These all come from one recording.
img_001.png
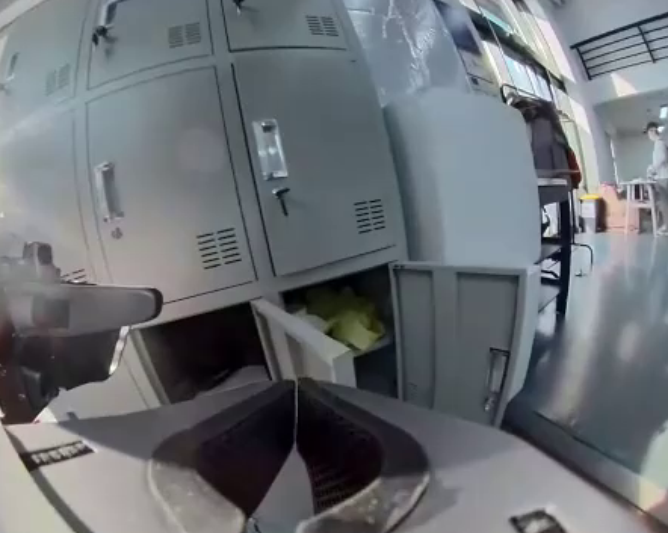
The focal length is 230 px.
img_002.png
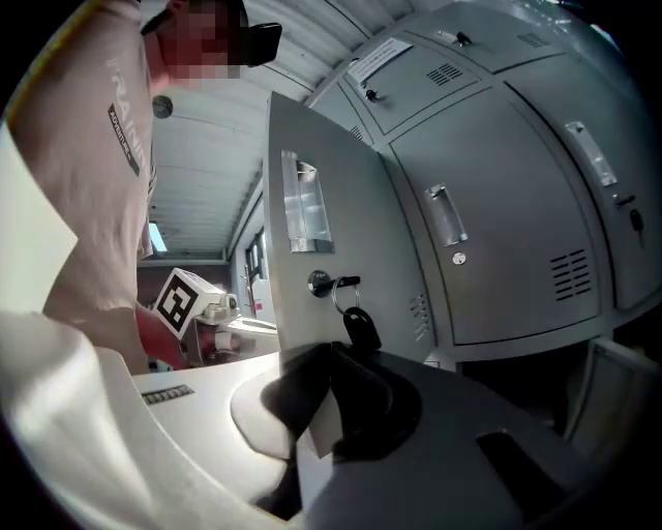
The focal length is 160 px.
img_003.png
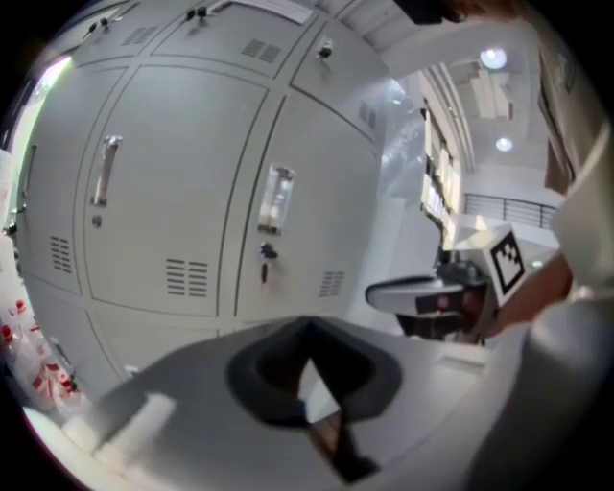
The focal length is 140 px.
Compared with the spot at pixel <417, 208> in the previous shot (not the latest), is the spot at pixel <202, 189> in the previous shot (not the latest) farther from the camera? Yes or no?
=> yes
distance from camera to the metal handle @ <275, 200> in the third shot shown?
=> about 0.225 meters
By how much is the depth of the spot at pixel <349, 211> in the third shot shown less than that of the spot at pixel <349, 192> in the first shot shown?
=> 0.107 meters
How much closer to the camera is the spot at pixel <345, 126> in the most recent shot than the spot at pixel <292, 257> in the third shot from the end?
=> 0.132 meters
